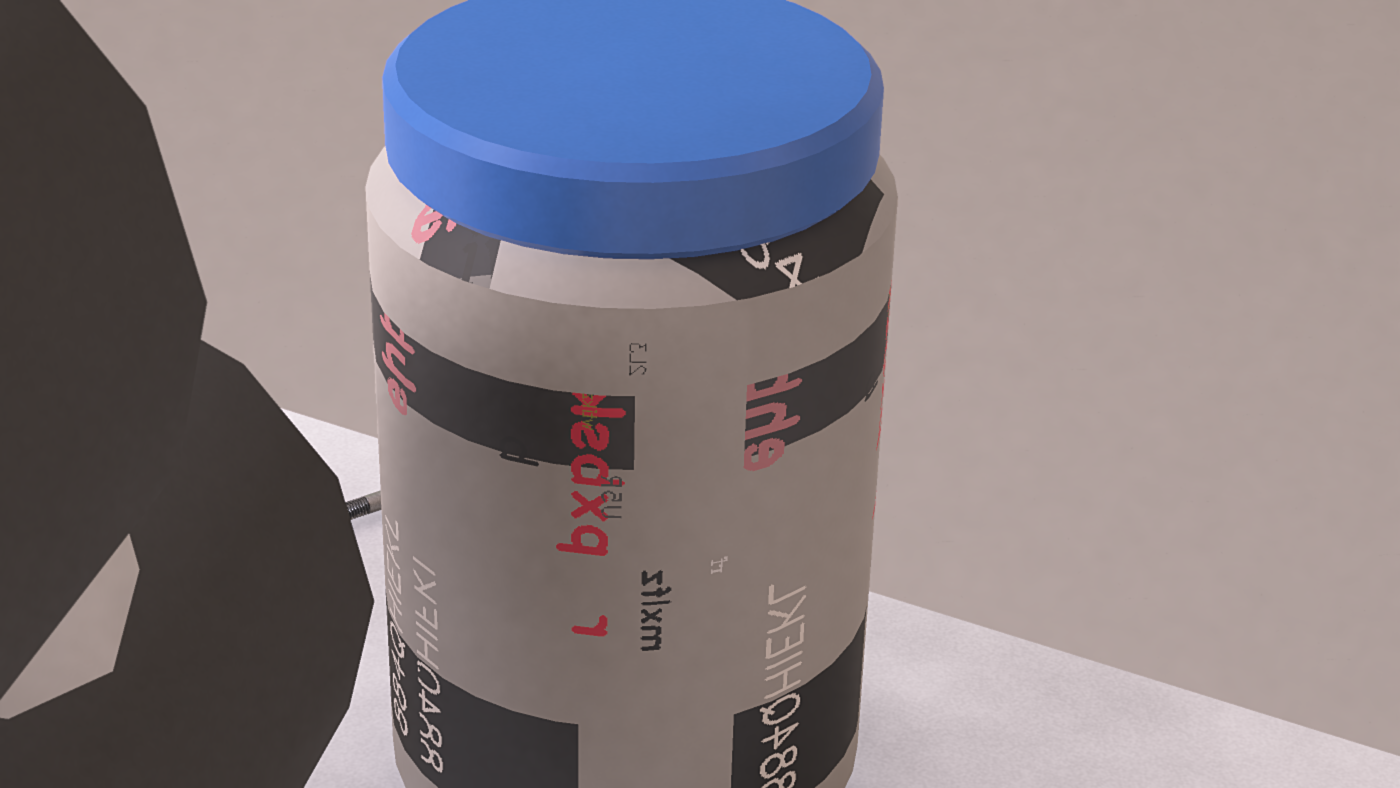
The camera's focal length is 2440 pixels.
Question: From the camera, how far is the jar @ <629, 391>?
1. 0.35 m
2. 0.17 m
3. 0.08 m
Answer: 1

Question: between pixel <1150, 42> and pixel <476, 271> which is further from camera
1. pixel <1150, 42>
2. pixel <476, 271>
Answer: 1

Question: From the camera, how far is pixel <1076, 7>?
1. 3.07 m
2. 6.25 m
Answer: 1

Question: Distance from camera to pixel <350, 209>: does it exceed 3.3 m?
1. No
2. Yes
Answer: 1

